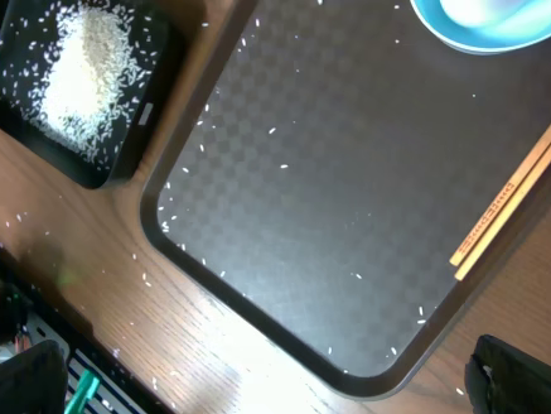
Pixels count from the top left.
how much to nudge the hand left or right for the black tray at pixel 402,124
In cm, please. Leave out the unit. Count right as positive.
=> +11.3
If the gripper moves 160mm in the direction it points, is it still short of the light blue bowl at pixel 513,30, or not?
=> yes
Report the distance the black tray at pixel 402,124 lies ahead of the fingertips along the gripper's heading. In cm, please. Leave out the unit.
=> 26.2
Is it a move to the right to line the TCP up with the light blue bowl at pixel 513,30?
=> yes
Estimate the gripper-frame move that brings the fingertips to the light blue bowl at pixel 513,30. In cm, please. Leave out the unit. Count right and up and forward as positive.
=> (+17.0, +7.7, +23.3)
